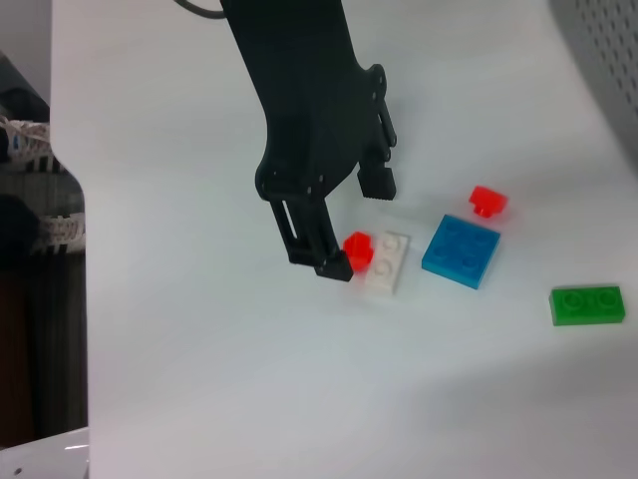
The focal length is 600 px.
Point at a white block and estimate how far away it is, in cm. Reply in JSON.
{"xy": [382, 276], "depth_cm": 31.8}
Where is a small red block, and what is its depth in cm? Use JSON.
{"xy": [357, 246], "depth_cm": 32.4}
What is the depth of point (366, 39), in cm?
40.8
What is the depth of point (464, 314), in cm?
30.7
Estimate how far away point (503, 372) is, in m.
0.29
